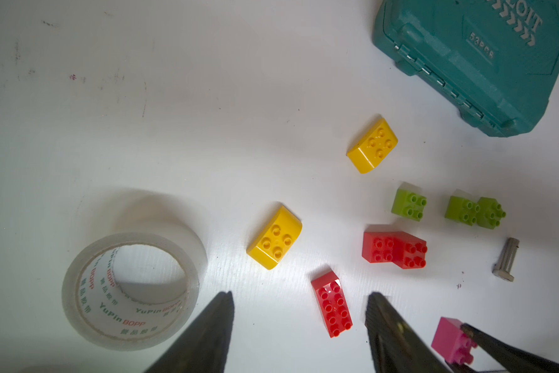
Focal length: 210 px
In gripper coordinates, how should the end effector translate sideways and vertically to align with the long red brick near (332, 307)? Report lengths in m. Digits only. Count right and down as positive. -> [0.037, 0.143]
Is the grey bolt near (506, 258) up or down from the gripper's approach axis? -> down
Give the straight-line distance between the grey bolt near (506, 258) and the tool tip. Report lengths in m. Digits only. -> 0.412
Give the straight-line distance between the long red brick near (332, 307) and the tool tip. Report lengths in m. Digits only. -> 0.176
